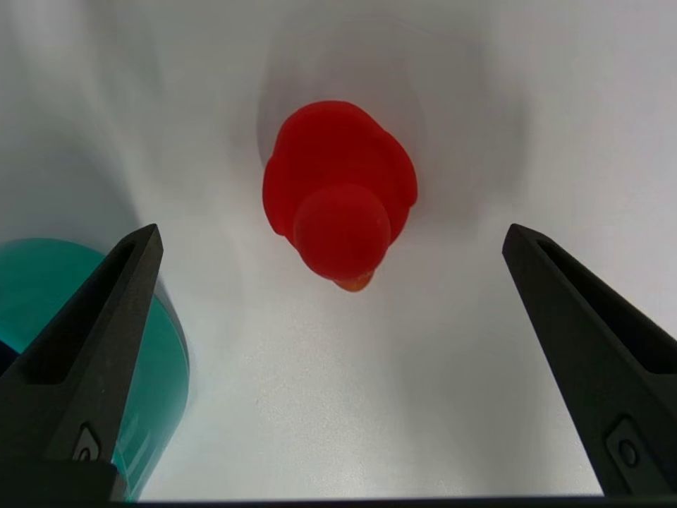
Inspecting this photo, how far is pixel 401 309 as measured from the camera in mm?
167

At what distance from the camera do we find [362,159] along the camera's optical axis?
0.425ft

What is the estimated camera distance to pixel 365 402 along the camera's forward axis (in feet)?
0.58

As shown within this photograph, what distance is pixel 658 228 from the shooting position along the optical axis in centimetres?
15.5

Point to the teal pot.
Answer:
(142, 353)

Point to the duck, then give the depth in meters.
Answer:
[340, 191], 0.122 meters

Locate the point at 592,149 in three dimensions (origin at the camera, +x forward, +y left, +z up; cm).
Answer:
(14.9, -7.9, 3.3)

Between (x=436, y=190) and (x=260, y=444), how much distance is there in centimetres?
12.4

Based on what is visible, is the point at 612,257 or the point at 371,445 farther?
the point at 371,445

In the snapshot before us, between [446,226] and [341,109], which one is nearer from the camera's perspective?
[341,109]

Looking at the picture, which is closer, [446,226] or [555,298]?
[555,298]

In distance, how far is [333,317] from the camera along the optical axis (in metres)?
0.17

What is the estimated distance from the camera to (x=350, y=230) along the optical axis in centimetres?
12.1

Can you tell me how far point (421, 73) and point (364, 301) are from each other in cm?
7.9

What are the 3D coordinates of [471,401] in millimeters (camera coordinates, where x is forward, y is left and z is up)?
(176, -50, -56)

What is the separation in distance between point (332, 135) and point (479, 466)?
142mm

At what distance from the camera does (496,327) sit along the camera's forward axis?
0.17m

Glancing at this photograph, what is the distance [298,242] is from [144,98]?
3.10 inches

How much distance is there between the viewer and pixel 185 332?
174mm
